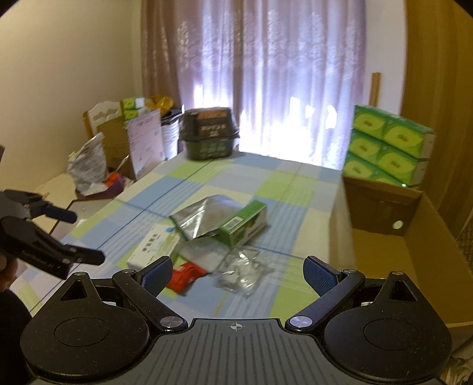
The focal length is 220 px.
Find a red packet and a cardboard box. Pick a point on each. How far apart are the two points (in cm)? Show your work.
Red packet: pixel (185, 274), depth: about 34.0 cm
Cardboard box: pixel (414, 246), depth: about 36.1 cm
Gap across the image: about 47.4 cm
Depth gap = 36.1 - 34.0 = 2.1 cm
Distance = sqrt(gap across the image^2 + depth gap^2) = sqrt(47.4^2 + 2.1^2) = 47.4 cm
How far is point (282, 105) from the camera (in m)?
1.434
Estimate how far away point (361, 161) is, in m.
0.608
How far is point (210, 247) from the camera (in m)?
0.392
